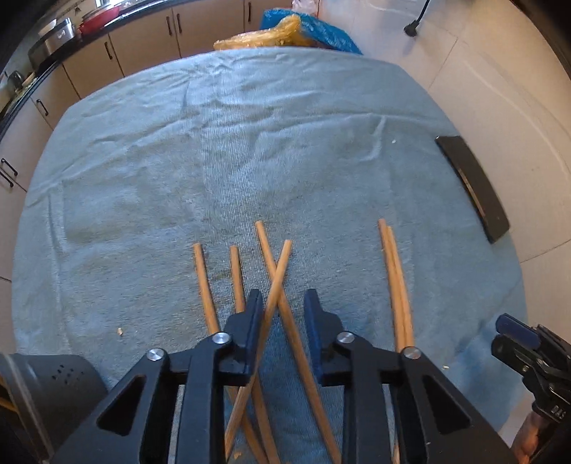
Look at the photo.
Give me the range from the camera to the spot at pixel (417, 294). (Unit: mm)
154 millimeters

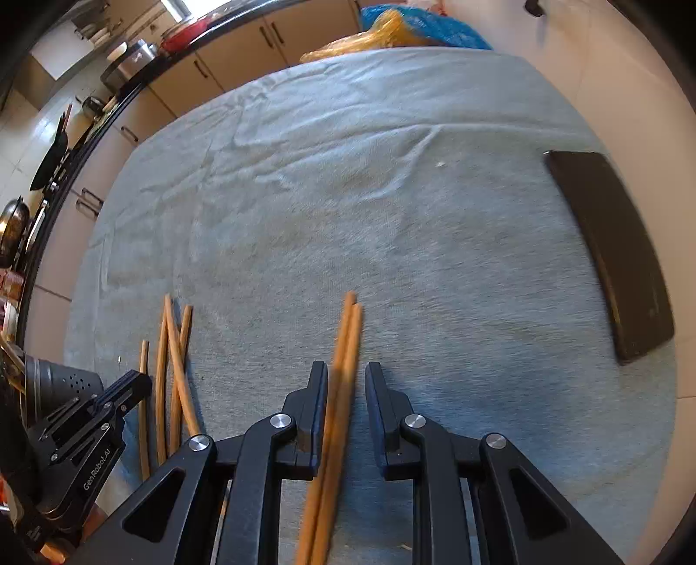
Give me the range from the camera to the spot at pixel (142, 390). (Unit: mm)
155 millimeters

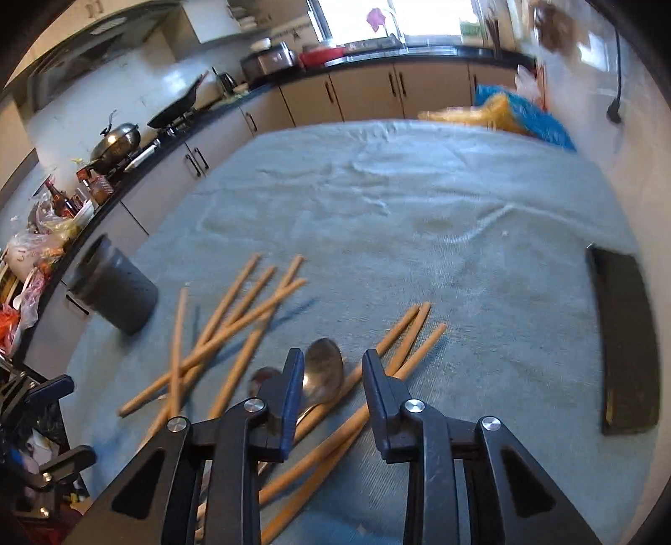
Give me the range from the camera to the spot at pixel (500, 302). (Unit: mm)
151 millimeters

